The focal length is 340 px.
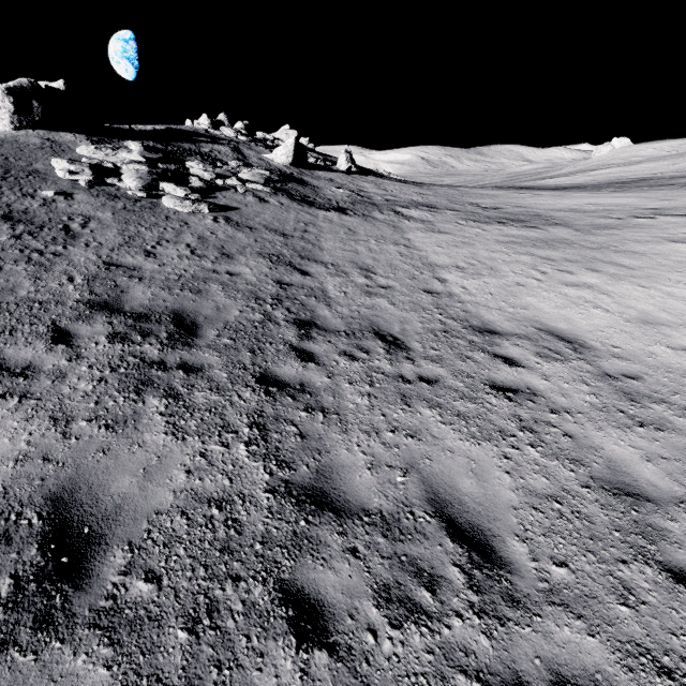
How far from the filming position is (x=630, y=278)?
405 inches

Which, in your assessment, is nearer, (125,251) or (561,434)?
(561,434)

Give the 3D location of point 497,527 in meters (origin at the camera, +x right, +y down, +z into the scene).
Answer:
(1.81, 2.16, 4.01)

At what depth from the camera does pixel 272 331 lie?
7.09 metres

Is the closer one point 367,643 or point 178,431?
point 367,643

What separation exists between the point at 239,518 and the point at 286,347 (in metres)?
3.43

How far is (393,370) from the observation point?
645 centimetres

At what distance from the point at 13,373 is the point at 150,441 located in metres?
2.61

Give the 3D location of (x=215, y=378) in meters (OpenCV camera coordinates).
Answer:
(-2.08, 0.59, 5.61)

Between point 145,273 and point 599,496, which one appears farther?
point 145,273

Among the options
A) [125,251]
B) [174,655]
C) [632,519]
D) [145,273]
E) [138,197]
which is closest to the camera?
[174,655]

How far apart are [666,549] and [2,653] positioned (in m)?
6.47

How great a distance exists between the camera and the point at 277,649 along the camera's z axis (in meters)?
2.87

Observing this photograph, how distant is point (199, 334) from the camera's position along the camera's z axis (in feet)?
21.6

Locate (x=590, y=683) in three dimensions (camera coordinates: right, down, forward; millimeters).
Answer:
(2086, 2874, 2896)

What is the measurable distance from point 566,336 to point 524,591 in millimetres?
6202

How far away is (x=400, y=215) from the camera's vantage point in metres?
17.4

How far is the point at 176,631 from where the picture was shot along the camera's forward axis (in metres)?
2.88

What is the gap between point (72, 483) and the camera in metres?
3.84

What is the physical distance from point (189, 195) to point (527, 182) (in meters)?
52.6

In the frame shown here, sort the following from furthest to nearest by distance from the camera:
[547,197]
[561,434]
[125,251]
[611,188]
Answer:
[611,188] > [547,197] > [125,251] > [561,434]

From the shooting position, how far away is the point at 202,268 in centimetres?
916

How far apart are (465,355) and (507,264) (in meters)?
5.98
